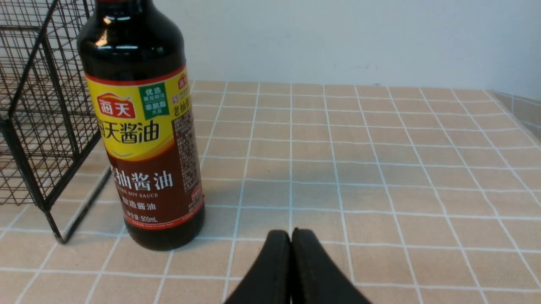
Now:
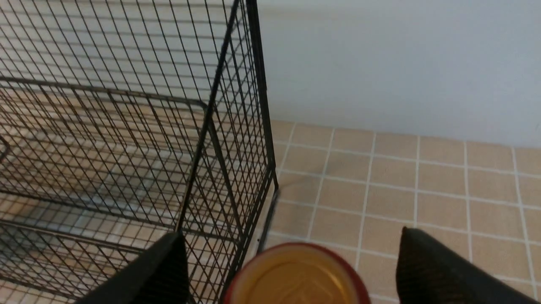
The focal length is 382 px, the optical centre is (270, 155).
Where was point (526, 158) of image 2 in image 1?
[332, 88]
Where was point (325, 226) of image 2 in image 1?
hidden
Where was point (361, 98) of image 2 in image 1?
[206, 48]
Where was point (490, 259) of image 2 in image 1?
[305, 135]
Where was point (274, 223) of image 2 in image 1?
hidden
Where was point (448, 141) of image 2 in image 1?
[278, 83]
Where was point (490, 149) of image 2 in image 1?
[307, 85]
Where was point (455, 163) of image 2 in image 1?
[282, 93]
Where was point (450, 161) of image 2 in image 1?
[278, 92]
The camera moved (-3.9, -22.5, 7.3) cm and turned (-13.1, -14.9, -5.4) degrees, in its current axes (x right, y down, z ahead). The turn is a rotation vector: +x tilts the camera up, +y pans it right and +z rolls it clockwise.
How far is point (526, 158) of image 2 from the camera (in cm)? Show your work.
Match in image 1: (332, 88)
Lens distortion: small
Corrected for the turn = (332, 88) rotated by (13.1, 14.9, 5.4) degrees = (462, -6)
Disparity in y = -6 - 158 = -164 px
Pixels from centre = -6 - 155 = -161 px
Depth = (focal length · move down - pixels from centre · move ahead) / disparity = (382 · (-22.5) - (-161) · 7.3) / (-164) = (-8595 - (-1175.3)) / (-164) = -7419.7 / (-164) = 45.2 cm
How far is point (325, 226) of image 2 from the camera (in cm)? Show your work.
Match in image 1: hidden, so can't triangulate
Depth ≈ 40.9 cm
